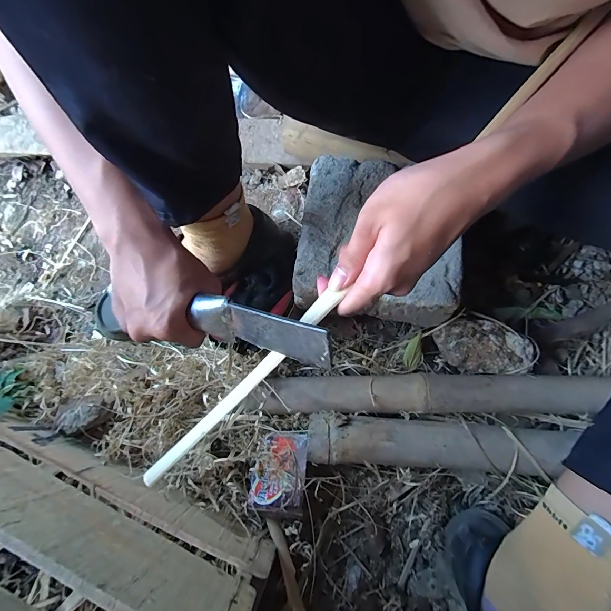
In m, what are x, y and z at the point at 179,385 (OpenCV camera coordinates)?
(-0.158, 0.100, 0.411)

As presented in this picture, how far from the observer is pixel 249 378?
263 mm

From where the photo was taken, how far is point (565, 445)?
36.7 centimetres

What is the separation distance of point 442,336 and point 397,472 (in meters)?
0.18

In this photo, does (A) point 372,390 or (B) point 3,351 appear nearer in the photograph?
(A) point 372,390

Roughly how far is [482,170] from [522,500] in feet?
1.30

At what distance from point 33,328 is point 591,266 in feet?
2.67

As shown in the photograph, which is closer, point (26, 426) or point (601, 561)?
point (601, 561)

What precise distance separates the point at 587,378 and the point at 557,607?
10.23 inches

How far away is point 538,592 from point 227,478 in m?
0.32

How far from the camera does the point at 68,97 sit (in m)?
0.20

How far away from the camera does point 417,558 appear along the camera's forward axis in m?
0.40

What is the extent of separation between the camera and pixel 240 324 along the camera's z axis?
0.865 feet

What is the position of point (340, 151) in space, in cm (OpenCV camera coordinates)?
(4.8, -21.7, 45.9)

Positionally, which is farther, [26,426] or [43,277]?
[43,277]

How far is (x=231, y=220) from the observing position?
35.9cm

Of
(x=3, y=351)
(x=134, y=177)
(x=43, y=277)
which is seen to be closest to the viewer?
(x=134, y=177)

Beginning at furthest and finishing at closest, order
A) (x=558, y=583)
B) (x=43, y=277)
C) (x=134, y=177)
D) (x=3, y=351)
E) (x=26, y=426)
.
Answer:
1. (x=43, y=277)
2. (x=3, y=351)
3. (x=26, y=426)
4. (x=558, y=583)
5. (x=134, y=177)

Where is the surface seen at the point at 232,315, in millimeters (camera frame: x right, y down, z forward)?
(-59, 8, 264)

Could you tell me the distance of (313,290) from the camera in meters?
0.38

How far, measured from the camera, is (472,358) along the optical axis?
41.3 cm

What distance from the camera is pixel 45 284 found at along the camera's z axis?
1.688 feet

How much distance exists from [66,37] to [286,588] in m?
0.49
